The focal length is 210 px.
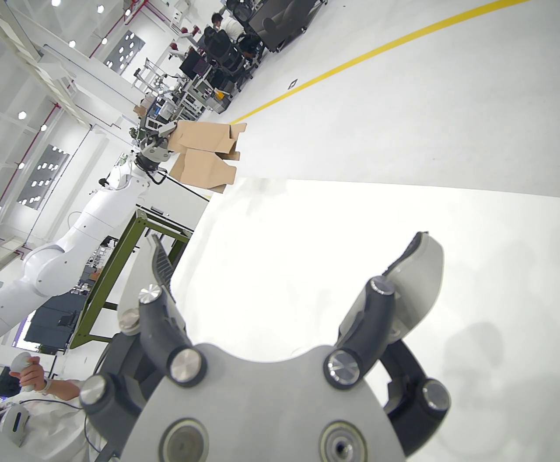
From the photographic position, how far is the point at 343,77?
1.78 meters

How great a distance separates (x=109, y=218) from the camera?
546 millimetres

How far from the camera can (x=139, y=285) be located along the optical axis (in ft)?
0.28

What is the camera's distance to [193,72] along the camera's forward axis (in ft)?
11.88

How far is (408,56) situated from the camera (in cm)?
134.0

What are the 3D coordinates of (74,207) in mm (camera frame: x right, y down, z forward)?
(-4938, -230, 4671)

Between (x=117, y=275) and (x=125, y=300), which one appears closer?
(x=125, y=300)

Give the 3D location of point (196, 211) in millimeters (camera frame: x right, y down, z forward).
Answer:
(-702, -50, 1742)

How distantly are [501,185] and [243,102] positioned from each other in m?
3.68

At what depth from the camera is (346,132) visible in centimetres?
144.0

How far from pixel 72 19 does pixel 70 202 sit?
13.314 ft

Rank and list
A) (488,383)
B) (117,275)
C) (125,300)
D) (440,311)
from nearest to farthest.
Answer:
(125,300) < (488,383) < (440,311) < (117,275)

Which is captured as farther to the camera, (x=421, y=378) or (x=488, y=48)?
(x=488, y=48)

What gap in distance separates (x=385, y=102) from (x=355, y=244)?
136.3cm

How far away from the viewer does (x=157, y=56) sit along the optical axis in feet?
17.35

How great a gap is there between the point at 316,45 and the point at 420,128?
219.9 centimetres

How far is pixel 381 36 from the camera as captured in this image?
64.81 inches

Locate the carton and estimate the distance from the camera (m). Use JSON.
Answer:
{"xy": [206, 153], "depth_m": 0.491}
